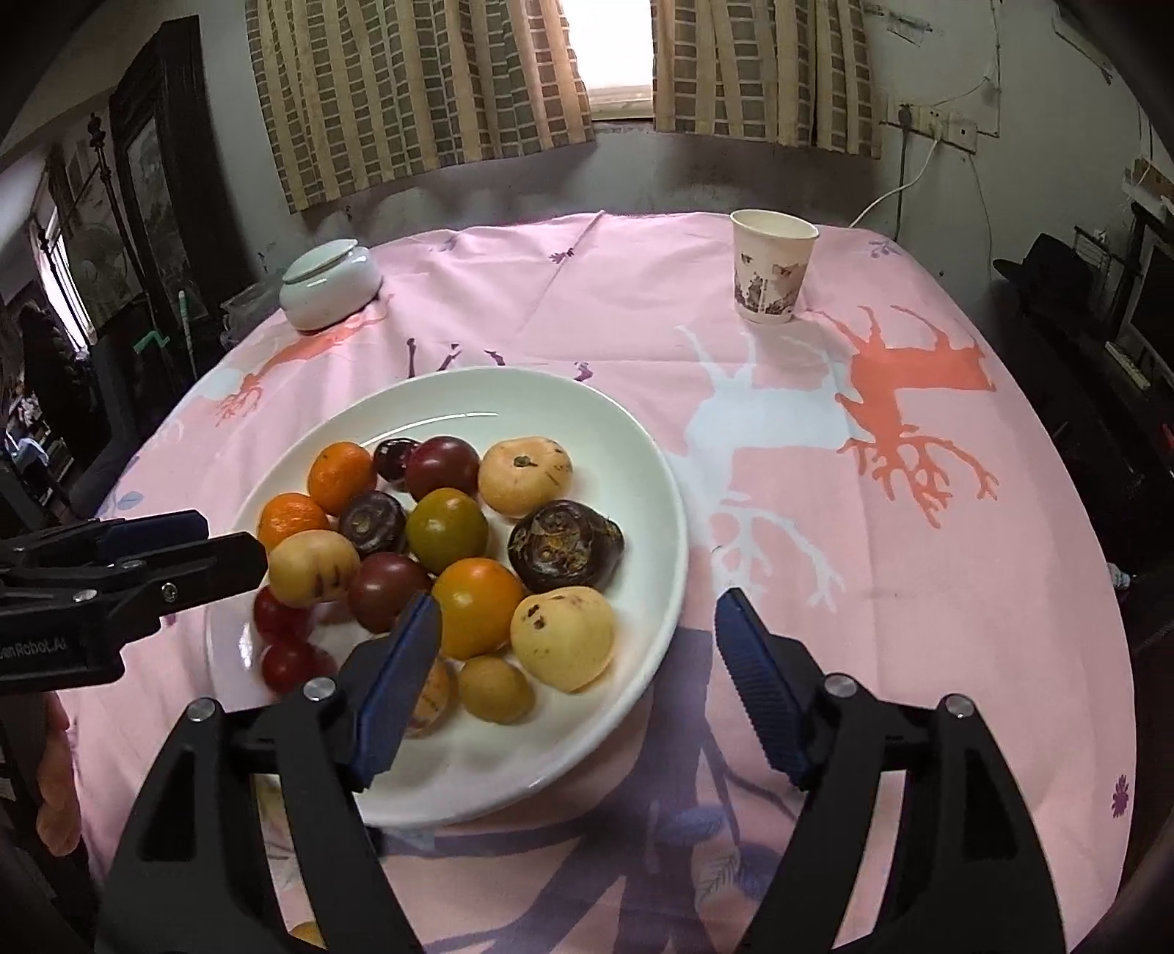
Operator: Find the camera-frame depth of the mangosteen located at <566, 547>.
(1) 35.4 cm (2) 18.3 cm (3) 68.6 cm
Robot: 2
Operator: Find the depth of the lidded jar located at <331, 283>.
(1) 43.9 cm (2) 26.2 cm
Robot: 1
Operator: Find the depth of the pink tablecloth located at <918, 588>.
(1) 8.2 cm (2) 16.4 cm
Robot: 2
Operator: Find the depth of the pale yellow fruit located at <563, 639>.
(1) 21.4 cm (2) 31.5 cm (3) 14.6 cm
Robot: 3
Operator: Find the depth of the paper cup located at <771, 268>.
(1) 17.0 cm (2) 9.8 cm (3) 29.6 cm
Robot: 3
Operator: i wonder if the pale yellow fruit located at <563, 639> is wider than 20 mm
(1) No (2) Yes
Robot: 2
